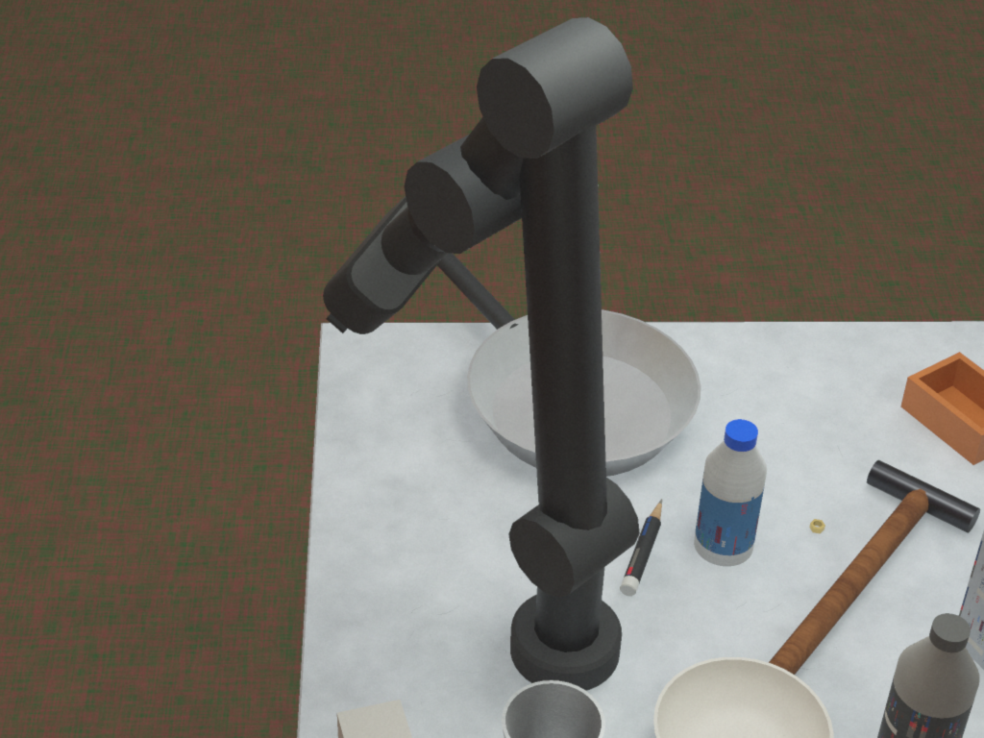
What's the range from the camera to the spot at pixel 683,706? About 5.1 ft.
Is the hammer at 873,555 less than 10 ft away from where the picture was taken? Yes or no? Yes
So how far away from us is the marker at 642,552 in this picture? The marker at 642,552 sits about 5.6 ft away.
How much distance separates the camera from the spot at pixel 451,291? 10.0 ft or so.
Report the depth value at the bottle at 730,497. 5.4 ft, roughly.
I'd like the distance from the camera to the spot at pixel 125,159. 10.9 ft.
